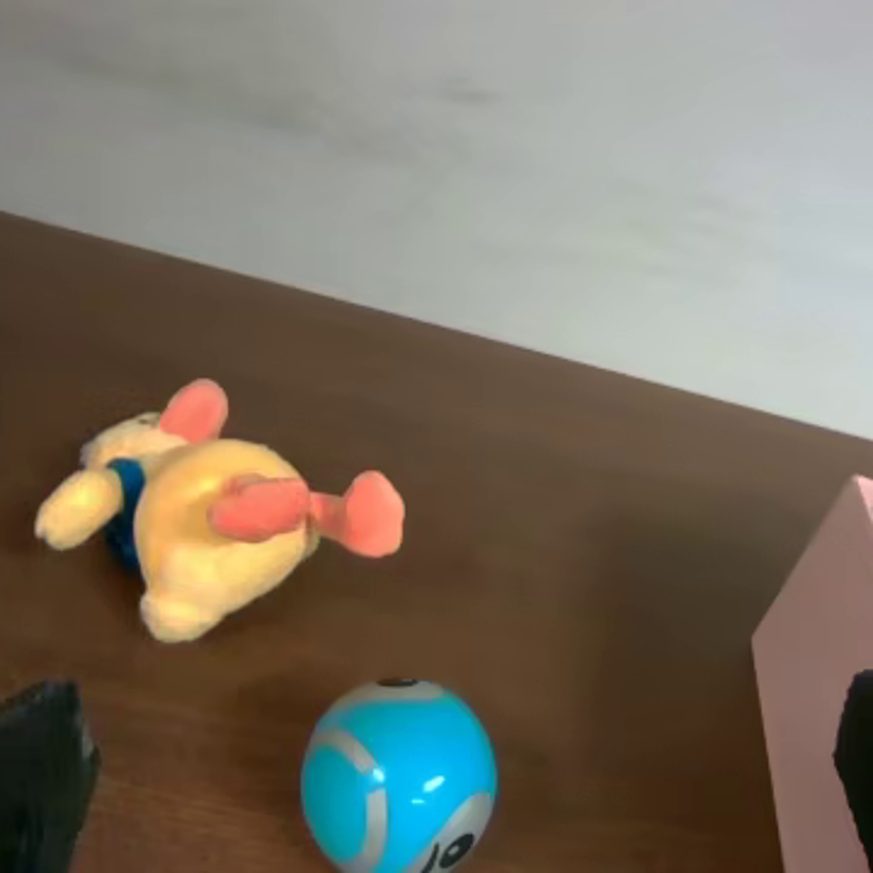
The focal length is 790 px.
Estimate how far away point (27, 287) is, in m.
0.498
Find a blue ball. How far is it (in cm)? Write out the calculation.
Position in the image: (398, 760)
Endpoints: (301, 776), (495, 776)
Apparent size = 495 - 301 = 194 px
Actual size: about 5.6 cm
Distance = focal length * actual size / apparent size = 790 * 5.6 / 194 = 22.8 cm
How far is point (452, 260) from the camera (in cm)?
58.9
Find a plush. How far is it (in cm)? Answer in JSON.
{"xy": [204, 508], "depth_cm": 27.7}
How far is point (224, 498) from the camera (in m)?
0.259
